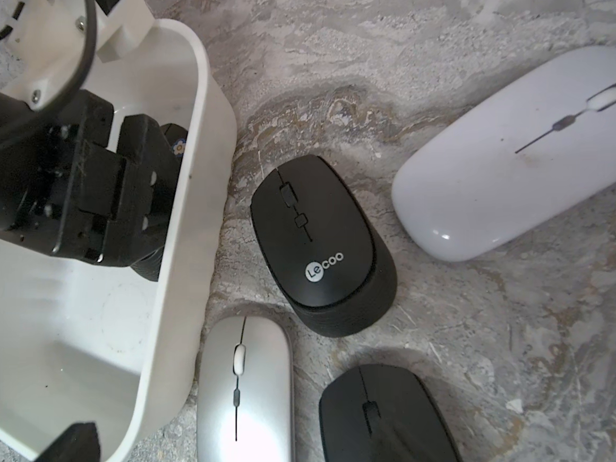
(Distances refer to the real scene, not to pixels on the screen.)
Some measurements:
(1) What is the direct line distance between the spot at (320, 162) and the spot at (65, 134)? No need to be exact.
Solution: ~0.13 m
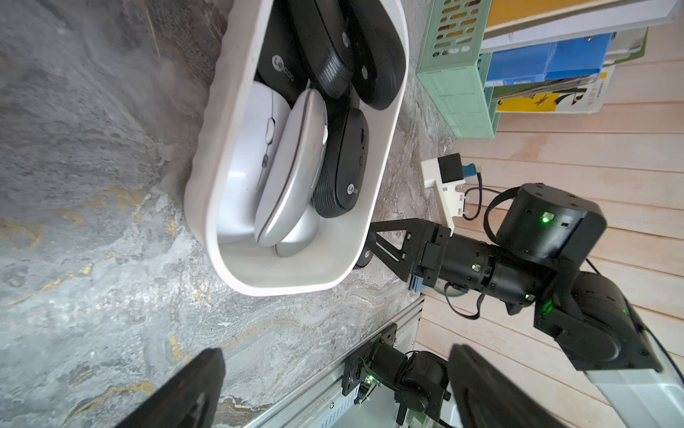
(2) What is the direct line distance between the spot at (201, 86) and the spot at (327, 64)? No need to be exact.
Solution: ~0.09 m
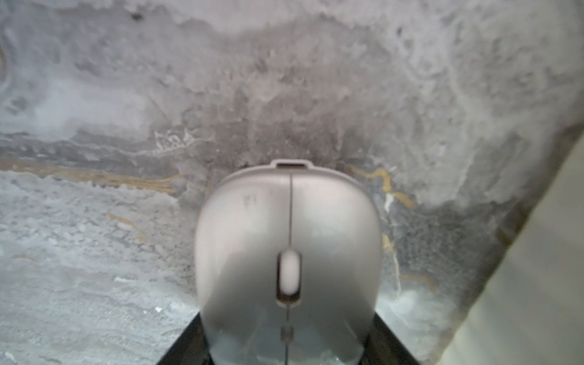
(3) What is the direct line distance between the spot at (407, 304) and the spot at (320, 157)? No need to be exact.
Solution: ~0.08 m
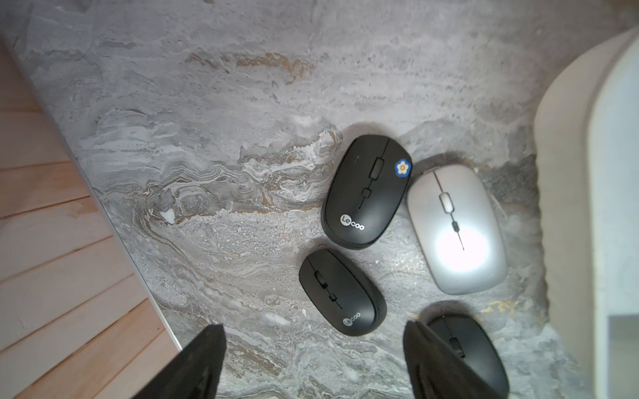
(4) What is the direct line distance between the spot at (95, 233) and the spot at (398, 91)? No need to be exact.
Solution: ~0.46 m
